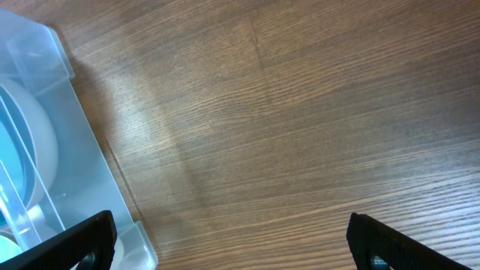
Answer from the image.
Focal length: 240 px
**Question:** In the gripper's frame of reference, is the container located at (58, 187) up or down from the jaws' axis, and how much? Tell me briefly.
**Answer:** You'd move 13.2cm down.

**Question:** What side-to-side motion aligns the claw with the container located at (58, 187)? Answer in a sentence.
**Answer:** The lateral shift required before the jaws line up with the container located at (58, 187) is 24.5cm to the left.

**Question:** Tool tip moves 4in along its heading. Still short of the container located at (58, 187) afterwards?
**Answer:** yes

